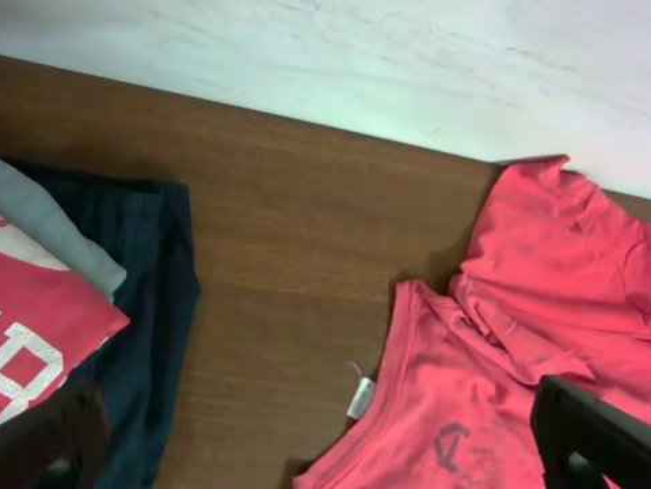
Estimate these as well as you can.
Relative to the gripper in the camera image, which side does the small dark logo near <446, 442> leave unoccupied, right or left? Left.
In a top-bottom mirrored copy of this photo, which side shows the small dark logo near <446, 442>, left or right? Right.
